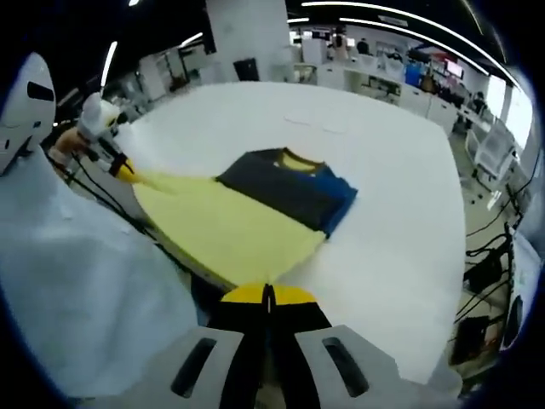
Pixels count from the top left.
Input: What's the 3D distance the spot at (x=236, y=298) to the spot at (x=290, y=59)?
Output: Best guess: 298.3 cm.
Input: is the spot at (x=365, y=328) behind the spot at (x=236, y=298) depth-wise
Output: yes
Input: Say whether the spot at (x=287, y=54) sits closer to the lens than the spot at (x=171, y=91) does.
Output: yes
